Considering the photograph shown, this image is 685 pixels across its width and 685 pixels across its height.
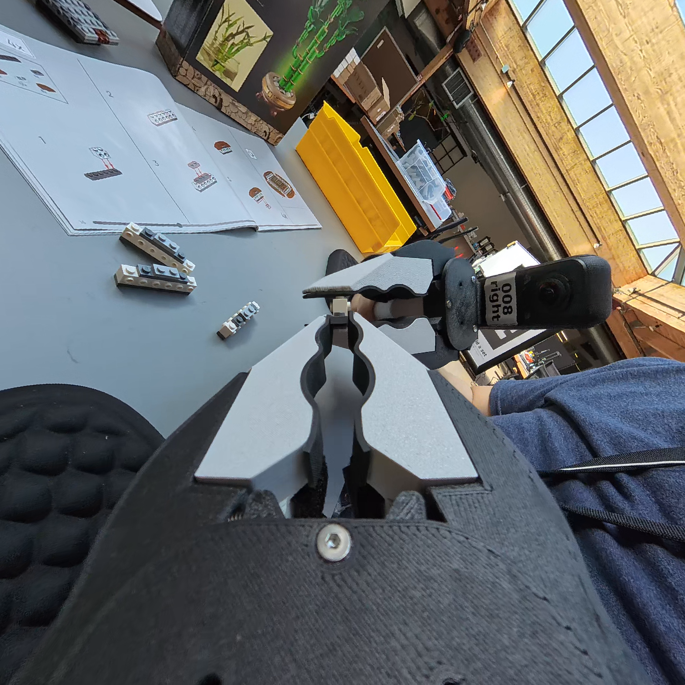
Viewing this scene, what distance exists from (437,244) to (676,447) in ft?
0.789

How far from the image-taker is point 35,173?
0.594 feet

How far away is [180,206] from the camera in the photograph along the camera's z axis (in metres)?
0.264

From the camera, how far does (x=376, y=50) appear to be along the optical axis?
150.98 inches

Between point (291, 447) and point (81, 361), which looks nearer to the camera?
point (291, 447)

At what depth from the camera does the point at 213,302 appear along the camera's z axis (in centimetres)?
24.3

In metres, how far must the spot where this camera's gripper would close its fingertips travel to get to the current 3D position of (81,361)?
0.141

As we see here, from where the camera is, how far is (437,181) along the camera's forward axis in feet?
6.454

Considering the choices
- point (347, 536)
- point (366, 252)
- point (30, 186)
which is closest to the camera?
point (347, 536)

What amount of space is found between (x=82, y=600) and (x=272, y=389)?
5.4cm

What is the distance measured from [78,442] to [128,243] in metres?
0.148

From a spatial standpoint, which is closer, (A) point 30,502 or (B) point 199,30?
(A) point 30,502

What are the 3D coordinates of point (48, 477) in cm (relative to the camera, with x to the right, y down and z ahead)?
(-11.6, 5.3, 11.3)

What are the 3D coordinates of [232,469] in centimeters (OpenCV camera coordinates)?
(-2.5, 2.9, 6.6)

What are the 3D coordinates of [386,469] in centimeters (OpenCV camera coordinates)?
(1.0, 3.0, 6.8)

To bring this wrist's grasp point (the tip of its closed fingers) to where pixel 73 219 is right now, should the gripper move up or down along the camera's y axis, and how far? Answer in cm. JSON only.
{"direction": "up", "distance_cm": 6.5}

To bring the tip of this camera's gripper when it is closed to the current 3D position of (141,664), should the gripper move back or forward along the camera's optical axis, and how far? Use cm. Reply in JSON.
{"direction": "back", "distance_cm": 11.4}

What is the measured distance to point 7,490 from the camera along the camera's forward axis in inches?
4.10

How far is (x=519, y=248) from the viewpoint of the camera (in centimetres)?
407.9

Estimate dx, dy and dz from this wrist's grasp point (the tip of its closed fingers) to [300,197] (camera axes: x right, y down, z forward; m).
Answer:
(-0.073, -0.243, 0.358)

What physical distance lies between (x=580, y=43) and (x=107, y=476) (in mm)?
7752

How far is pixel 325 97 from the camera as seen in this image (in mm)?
3357

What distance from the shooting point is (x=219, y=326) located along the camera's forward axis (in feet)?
0.776

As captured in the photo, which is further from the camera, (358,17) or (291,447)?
(358,17)

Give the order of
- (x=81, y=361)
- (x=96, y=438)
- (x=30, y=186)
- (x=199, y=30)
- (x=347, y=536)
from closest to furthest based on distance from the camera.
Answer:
1. (x=347, y=536)
2. (x=96, y=438)
3. (x=81, y=361)
4. (x=30, y=186)
5. (x=199, y=30)

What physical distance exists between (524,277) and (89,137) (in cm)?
34.7

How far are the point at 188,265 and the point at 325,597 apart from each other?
23.5cm
